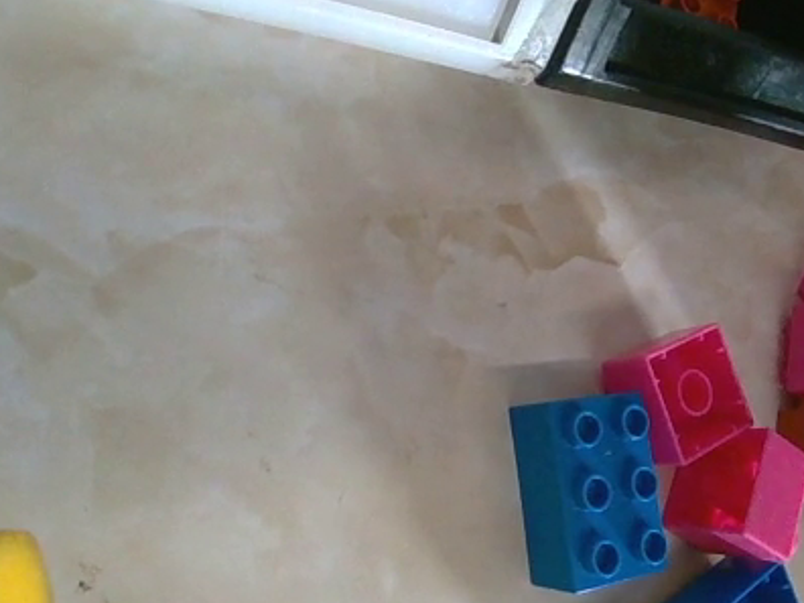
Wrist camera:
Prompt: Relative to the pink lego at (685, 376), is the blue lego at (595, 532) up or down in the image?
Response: Down.

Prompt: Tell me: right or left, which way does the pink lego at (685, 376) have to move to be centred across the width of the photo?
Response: Left.

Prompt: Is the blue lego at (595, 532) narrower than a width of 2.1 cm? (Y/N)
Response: N.

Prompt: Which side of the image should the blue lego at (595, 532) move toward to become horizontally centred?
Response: Left.

